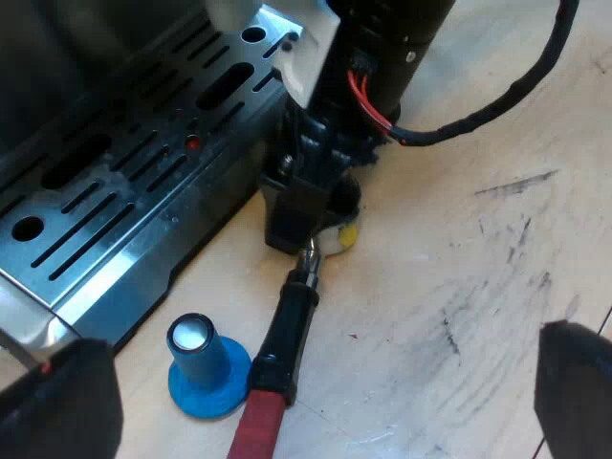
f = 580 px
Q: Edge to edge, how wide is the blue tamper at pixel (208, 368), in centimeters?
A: 4.7 centimeters
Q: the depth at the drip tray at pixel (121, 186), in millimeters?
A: 372 millimeters
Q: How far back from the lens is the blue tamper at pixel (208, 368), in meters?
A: 0.312 meters
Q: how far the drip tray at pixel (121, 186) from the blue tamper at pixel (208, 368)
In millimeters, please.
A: 137 millimeters
